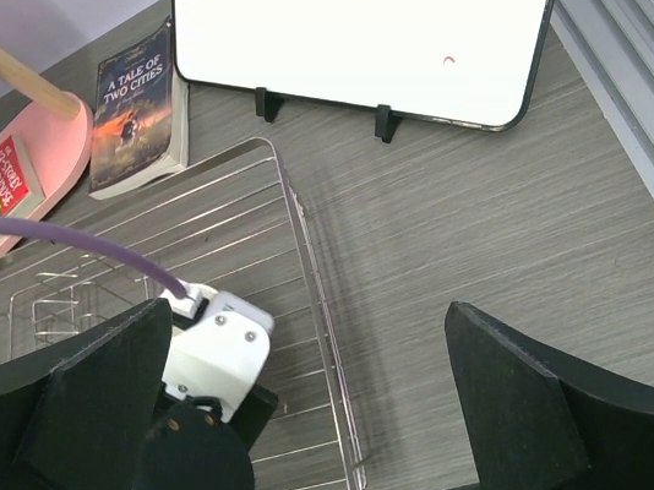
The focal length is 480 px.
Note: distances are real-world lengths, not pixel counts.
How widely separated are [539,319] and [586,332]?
35mm

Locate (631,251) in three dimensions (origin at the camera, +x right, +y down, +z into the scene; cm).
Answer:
(24.2, 0.6, 38.4)

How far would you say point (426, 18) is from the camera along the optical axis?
425mm

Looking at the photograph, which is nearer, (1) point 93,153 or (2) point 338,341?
(2) point 338,341

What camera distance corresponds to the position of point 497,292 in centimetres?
41.0

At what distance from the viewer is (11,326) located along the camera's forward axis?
59.7cm

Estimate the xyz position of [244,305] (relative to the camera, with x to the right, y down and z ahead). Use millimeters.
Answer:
(-50, 37, 288)

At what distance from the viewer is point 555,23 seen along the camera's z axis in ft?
1.542

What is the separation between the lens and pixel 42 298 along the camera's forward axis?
1.968ft

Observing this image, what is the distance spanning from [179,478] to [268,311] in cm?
29.2

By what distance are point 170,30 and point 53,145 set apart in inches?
8.74

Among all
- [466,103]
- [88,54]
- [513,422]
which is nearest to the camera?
[513,422]

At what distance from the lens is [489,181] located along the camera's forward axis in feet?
1.450

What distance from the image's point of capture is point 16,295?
2.025ft

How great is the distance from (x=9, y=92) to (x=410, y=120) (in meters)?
0.682

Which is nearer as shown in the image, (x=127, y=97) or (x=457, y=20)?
(x=457, y=20)

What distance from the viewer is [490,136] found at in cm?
45.5
